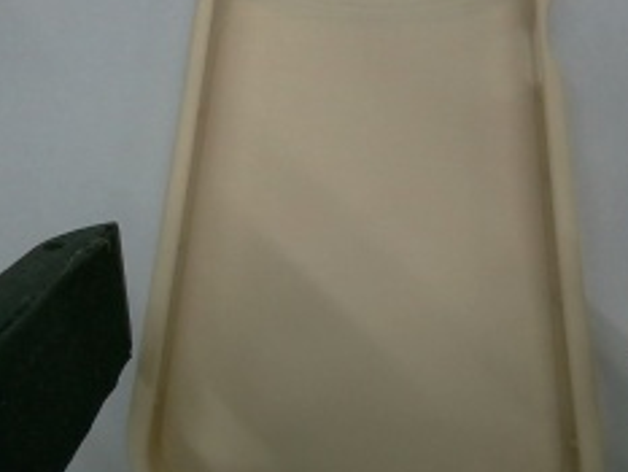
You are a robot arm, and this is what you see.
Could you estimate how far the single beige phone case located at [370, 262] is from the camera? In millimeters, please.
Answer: Its depth is about 107 millimeters.
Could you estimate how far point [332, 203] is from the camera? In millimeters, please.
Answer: Its depth is about 113 millimeters.
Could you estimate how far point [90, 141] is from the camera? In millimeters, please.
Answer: Its depth is about 136 millimeters.
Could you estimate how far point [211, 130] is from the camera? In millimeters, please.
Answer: Its depth is about 132 millimeters.
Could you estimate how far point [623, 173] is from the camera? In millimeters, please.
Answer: Its depth is about 126 millimeters.
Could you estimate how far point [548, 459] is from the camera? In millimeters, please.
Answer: Its depth is about 93 millimeters.
